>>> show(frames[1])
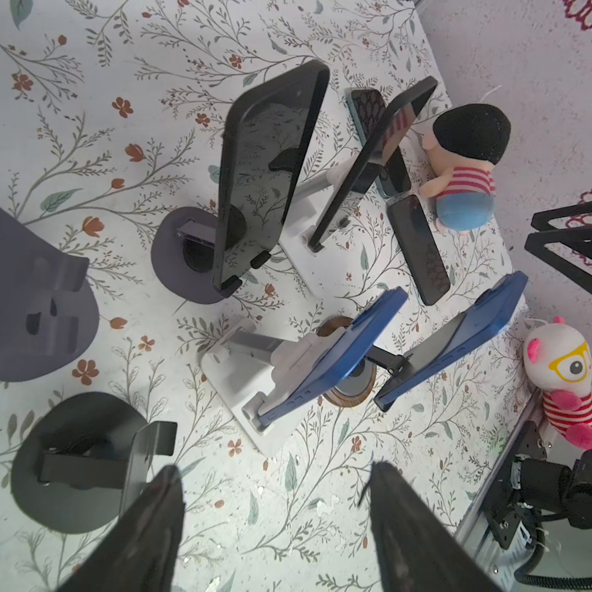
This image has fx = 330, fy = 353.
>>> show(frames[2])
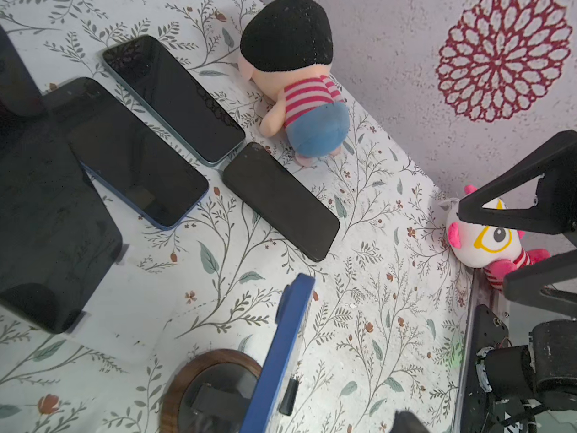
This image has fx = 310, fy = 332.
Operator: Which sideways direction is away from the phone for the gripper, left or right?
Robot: right
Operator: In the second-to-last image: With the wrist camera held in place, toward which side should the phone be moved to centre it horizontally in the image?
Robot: left
